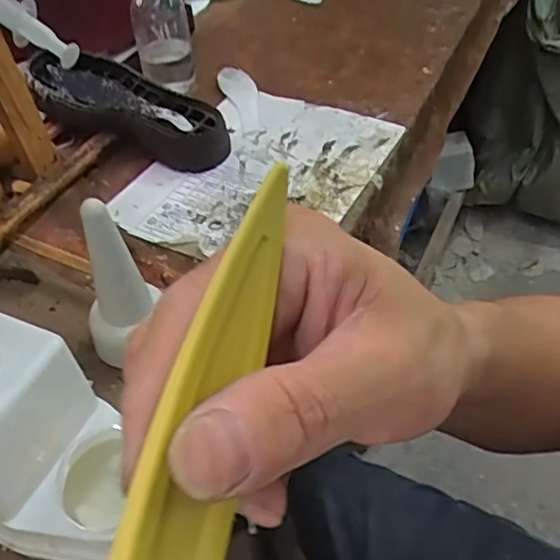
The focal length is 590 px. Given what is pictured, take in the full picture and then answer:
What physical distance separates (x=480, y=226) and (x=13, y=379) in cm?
130.6

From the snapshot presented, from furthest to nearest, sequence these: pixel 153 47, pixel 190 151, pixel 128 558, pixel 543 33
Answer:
pixel 543 33, pixel 153 47, pixel 190 151, pixel 128 558

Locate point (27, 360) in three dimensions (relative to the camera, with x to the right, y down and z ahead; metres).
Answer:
(-0.158, 0.051, 0.370)

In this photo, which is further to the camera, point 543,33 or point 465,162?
point 465,162

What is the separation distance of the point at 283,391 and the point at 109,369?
1.343 ft

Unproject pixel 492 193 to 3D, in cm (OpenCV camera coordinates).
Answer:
(51.3, -20.9, 142.4)

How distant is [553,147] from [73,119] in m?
1.04

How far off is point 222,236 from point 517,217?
3.533 ft

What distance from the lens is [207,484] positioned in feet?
0.38

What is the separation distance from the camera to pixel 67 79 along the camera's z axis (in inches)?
28.07

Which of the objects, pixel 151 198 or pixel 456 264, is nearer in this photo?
pixel 151 198

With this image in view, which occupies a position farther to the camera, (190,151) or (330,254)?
(190,151)

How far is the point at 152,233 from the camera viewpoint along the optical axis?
1.991 ft

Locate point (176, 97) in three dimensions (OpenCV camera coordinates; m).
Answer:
(-0.122, -0.215, 0.696)

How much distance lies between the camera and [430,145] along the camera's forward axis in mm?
859

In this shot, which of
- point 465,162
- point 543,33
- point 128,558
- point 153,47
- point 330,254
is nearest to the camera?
point 128,558

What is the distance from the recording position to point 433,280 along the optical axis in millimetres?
1365

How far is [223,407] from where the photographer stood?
0.409ft

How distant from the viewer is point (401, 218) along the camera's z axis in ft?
2.45

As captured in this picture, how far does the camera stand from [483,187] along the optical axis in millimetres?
1412

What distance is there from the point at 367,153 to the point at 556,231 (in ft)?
3.24

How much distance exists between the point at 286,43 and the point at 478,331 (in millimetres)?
730

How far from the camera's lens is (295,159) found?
68.4cm
